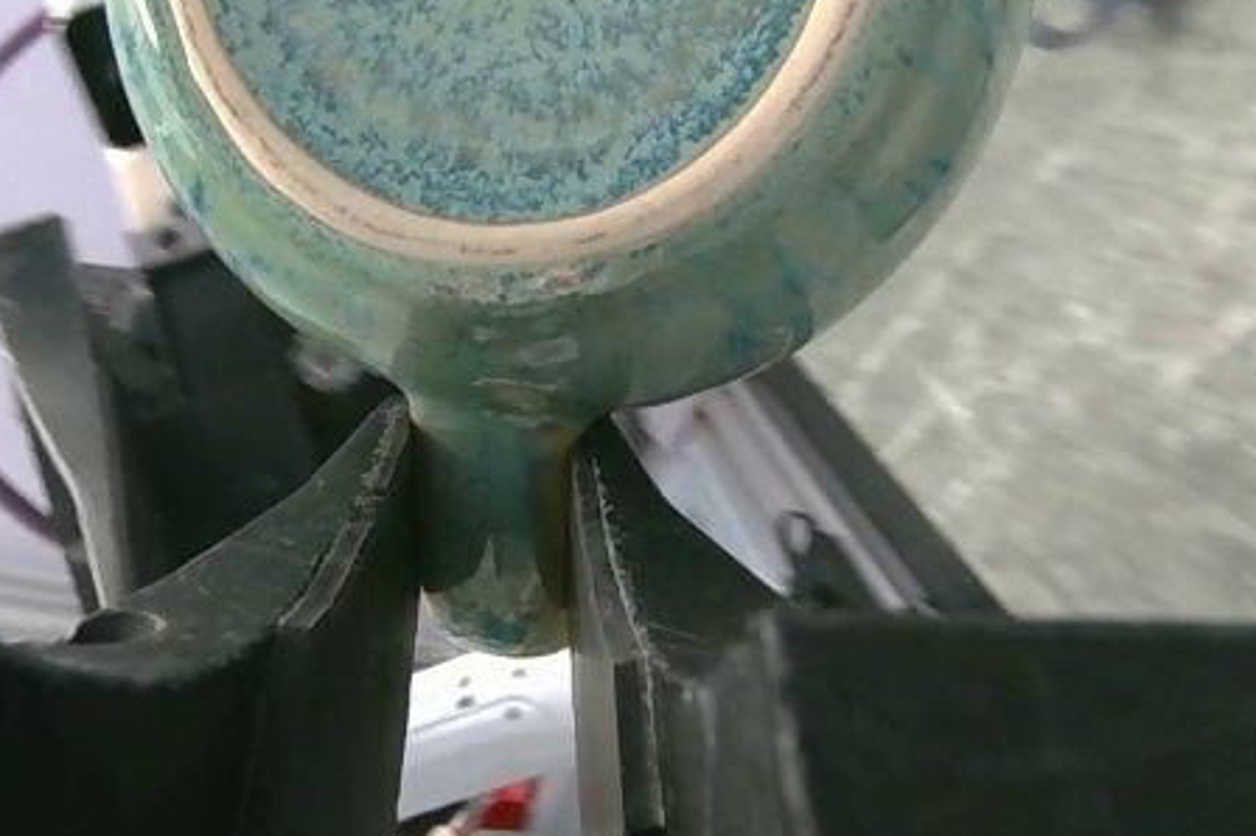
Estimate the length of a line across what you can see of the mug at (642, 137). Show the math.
Physical size ≈ 8.1 cm
Edge pixels: (149, 137), (982, 137)
Size in the image = 982 - 149 = 833 px
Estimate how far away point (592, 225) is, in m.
0.099
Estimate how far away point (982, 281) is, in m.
0.542
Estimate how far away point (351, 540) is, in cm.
9.5
